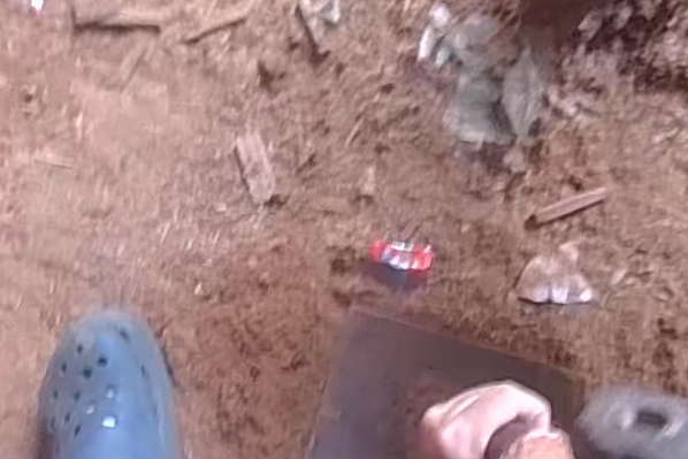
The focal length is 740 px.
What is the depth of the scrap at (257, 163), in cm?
64.3
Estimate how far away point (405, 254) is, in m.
0.594
